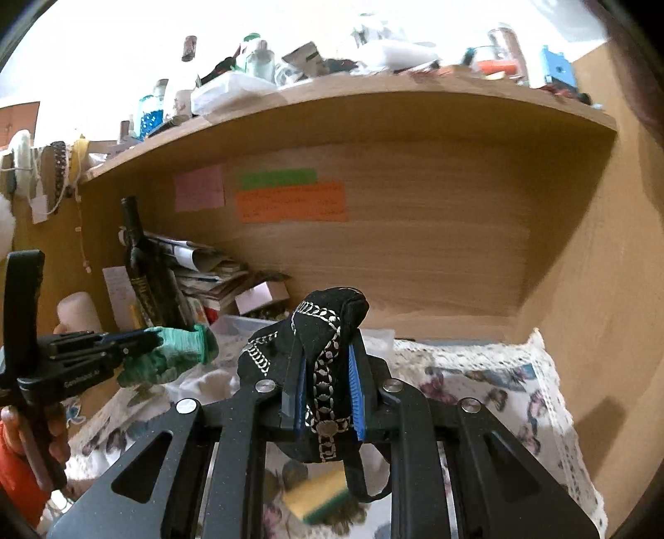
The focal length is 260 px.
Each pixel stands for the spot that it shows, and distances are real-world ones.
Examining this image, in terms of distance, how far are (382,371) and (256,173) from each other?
42.1 cm

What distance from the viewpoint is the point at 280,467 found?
0.677 ft

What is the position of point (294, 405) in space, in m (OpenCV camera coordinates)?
(-0.010, 0.040, 0.070)

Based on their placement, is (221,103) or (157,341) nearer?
(221,103)

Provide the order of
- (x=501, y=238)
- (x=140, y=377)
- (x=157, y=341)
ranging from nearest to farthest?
(x=140, y=377) → (x=157, y=341) → (x=501, y=238)

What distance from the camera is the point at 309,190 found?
16.12 inches

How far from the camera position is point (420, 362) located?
0.342m

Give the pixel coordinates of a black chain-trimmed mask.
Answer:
(320, 332)

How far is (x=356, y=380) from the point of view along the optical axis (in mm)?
83

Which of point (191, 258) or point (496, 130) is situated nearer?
point (496, 130)

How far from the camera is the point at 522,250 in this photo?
1.102 ft

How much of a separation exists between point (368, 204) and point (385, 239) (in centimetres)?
6.2

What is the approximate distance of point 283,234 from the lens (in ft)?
1.475

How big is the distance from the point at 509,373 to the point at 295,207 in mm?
434

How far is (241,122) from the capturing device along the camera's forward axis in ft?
0.670

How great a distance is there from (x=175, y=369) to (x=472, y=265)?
0.431 metres

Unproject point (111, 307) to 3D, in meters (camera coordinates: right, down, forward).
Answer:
(-0.447, 0.068, 0.390)

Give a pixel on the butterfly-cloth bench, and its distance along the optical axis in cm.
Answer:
(498, 398), 23.8 cm

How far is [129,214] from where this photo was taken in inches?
12.37
